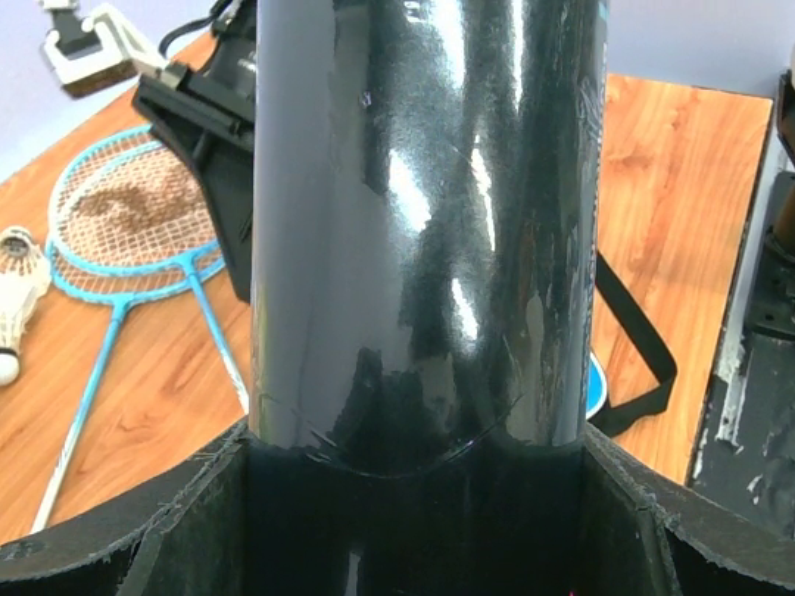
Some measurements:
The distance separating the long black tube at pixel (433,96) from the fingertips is 8.0 cm.
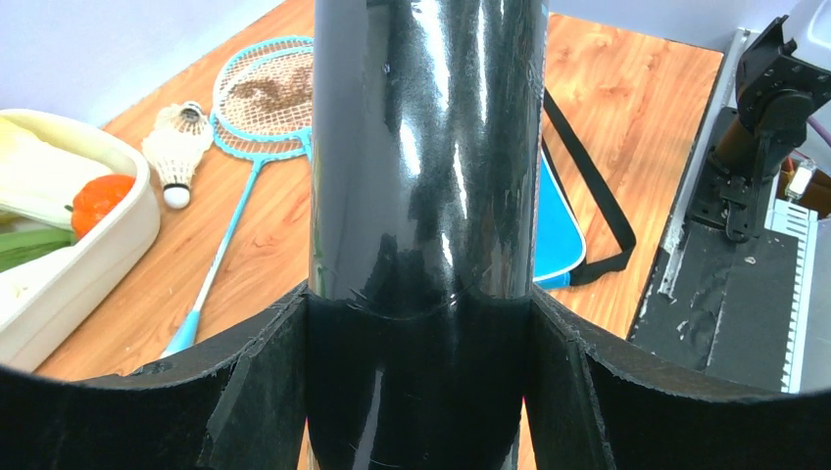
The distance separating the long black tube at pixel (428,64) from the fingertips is 8.0 cm.
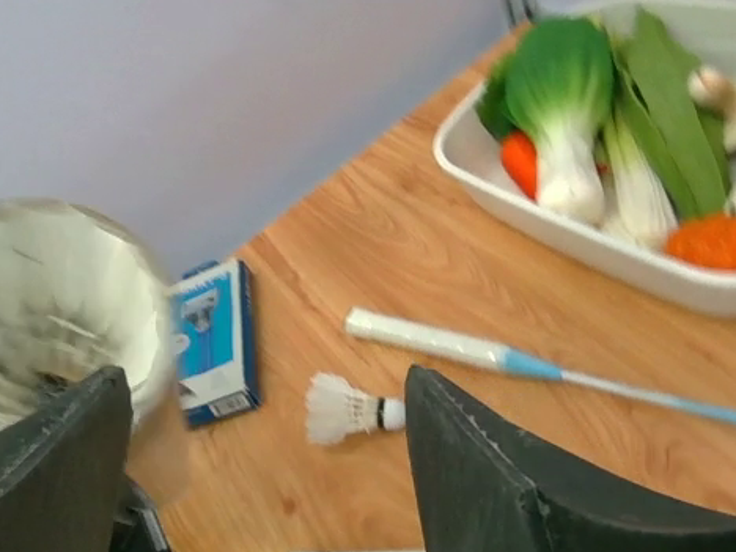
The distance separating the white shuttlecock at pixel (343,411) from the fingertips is 43.8 cm.
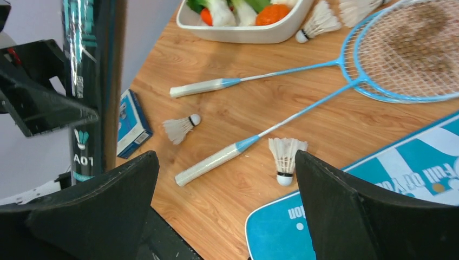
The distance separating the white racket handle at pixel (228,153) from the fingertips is 31.5 cm.
